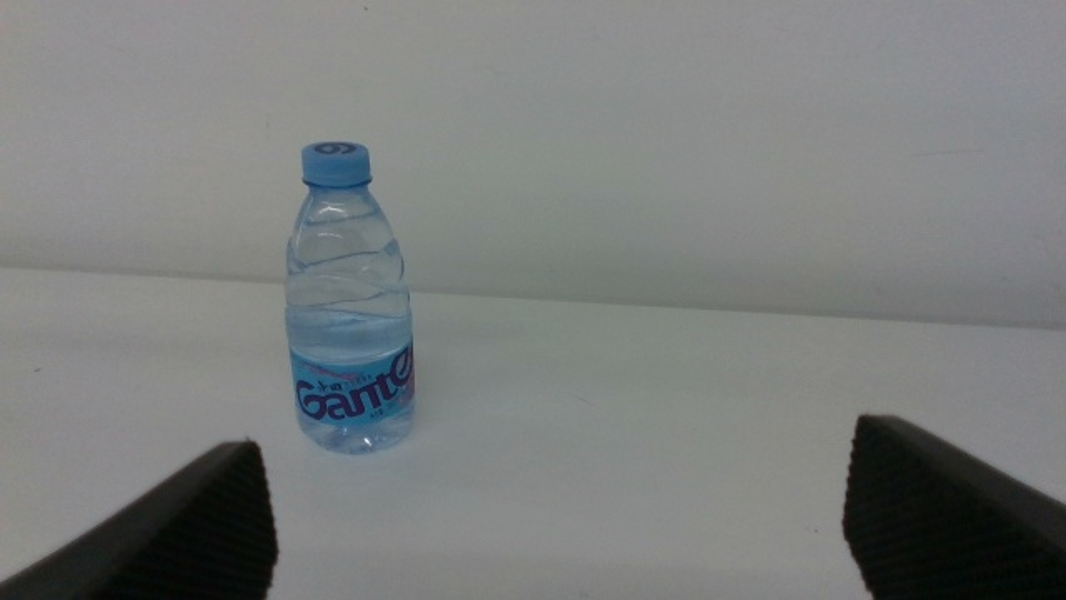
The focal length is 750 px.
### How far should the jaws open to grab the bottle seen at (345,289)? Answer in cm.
6.3 centimetres

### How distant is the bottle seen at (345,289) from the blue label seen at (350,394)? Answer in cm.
6.0 centimetres

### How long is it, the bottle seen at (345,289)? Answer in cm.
17.1 centimetres

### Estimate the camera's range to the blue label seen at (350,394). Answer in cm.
40.8 centimetres

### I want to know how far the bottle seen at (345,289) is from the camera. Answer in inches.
15.3 inches

